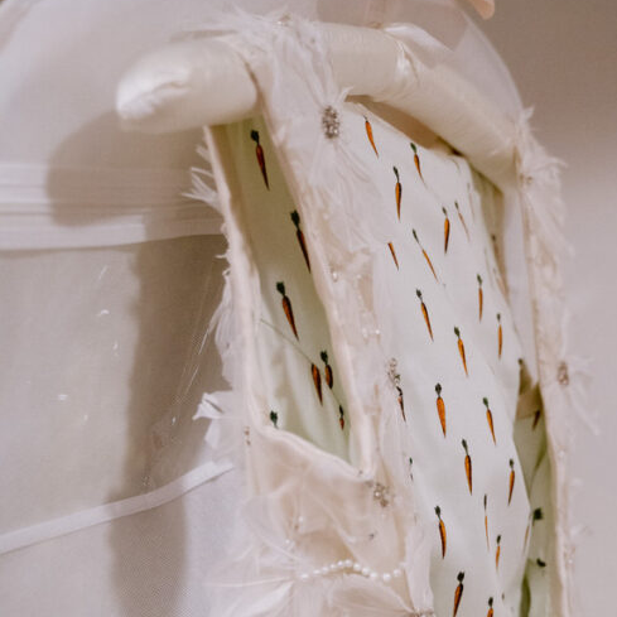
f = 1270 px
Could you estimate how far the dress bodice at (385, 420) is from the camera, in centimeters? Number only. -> 78.3
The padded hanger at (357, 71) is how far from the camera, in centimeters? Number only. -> 87.3
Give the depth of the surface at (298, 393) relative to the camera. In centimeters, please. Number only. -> 79.2
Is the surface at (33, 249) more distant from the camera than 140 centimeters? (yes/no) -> no
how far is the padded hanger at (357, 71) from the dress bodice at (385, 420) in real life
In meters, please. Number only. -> 0.259
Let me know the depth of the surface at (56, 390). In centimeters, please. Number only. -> 76.7
